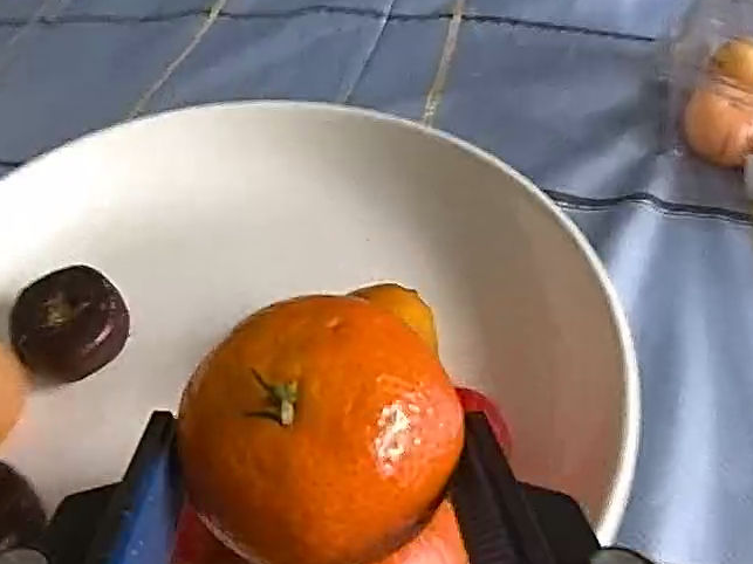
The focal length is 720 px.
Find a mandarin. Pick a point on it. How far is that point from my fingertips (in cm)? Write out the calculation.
Where the fingertips would meet: at (321, 451), depth ≈ 12.9 cm
Mandarin: at (323, 420), depth ≈ 9.8 cm
Forward = object depth - fingertip depth = 9.8 - 12.9 = -3.1 cm
Right of the fingertips ≈ 0.0 cm
Down from the fingertips ≈ -1.3 cm
Straight-line distance = sqrt(forward^2 + right^2 + down^2) = sqrt((-3.1)^2 + 0.0^2 + (-1.3)^2) = 3.4 cm
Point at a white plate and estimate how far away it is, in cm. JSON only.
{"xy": [212, 214], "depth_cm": 28.6}
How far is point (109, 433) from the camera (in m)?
0.22
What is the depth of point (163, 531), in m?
0.10
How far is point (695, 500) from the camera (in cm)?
18.4
